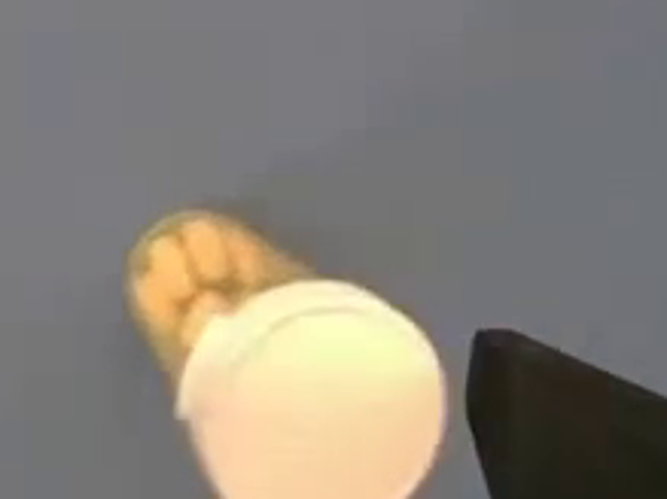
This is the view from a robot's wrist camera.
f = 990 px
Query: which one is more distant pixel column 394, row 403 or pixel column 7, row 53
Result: Pixel column 7, row 53.
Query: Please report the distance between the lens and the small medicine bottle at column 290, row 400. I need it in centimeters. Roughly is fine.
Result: That's 11cm.
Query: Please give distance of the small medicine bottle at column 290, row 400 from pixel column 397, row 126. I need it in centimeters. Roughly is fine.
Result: That's roughly 7cm.
